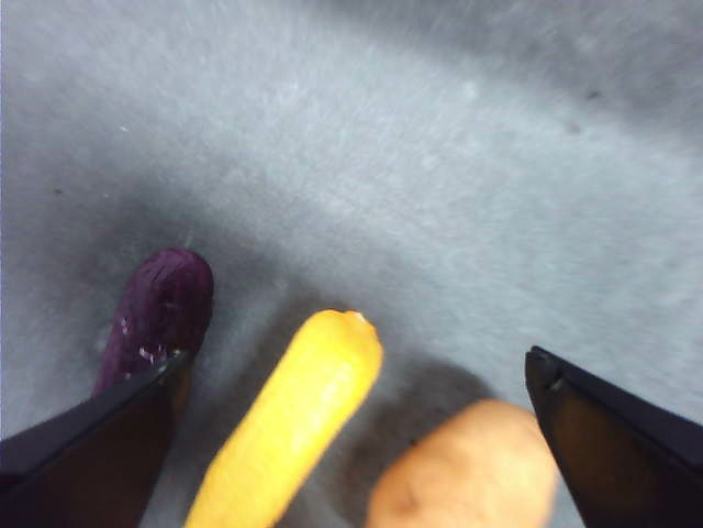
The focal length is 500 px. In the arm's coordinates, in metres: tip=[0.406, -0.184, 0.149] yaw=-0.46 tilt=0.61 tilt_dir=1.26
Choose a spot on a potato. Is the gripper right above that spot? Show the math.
Potato: pixel (466, 466)
Spot straight below the gripper: (386, 378)
Error right in the image ≈ 0.020 m
Error up in the image ≈ -0.015 m
Image right, in the arm's axes = (cos(yaw), sin(yaw)) = (cos(-0.46), sin(-0.46)) = (0.896, -0.444)
Image up, in the arm's axes = (-sin(yaw), cos(yaw)) = (0.444, 0.896)
Move = error right × image right + error up × image up = 0.020 × (0.896, -0.444) + (-0.015) × (0.444, 0.896) = (0.011, -0.022) m
Target = tip + move = (0.406, -0.184) + (0.011, -0.022) = (0.417, -0.206) m
Distance to move = √(0.011² + (-0.022)²) = 0.025 m
Lined up (within 0.02 m)? 0.025 ≥ 0.02, so no
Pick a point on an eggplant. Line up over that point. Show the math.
Eggplant: pixel (160, 314)
Spot straight below the gripper: (386, 378)
Error right in the image ≈ -0.105 m
Error up in the image ≈ 0.030 m
Image right, in the arm's axes = (cos(yaw), sin(yaw)) = (cos(-0.46), sin(-0.46)) = (0.896, -0.444)
Image up, in the arm's axes = (-sin(yaw), cos(yaw)) = (0.444, 0.896)
Move = error right × image right + error up × image up = -0.105 × (0.896, -0.444) + 0.030 × (0.444, 0.896) = (-0.081, 0.074) m
Target = tip + move = (0.406, -0.184) + (-0.081, 0.074) = (0.325, -0.110) m
Distance to move = √((-0.081)² + 0.074²) = 0.110 m
Lined up to begin with (within 0.02 m)? 0.110 ≥ 0.02, so no
